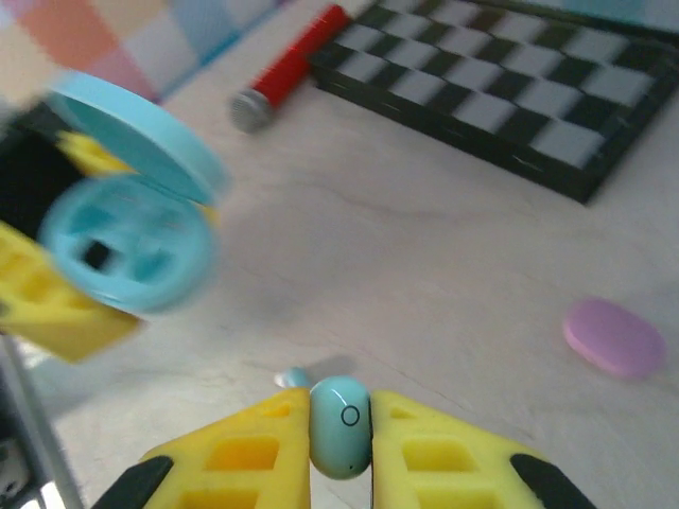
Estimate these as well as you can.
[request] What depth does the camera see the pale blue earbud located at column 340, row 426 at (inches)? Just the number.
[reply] 3.3
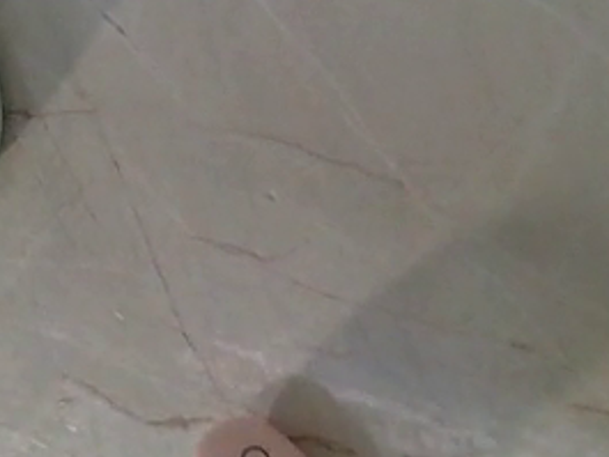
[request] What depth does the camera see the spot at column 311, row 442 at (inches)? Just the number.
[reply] 5.1
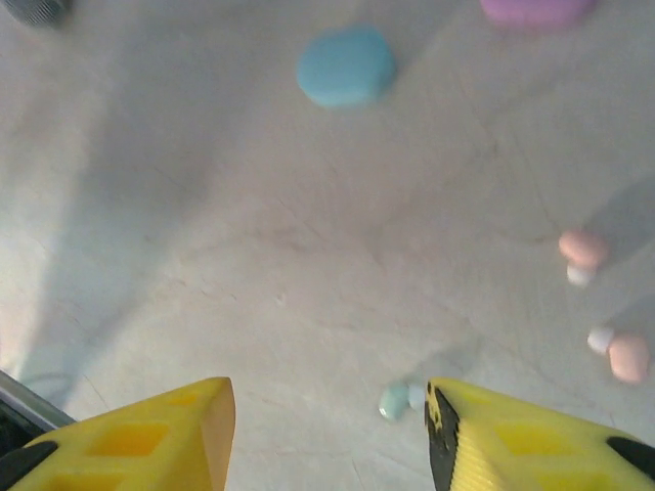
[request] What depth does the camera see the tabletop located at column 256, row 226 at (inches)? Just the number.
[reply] 11.3
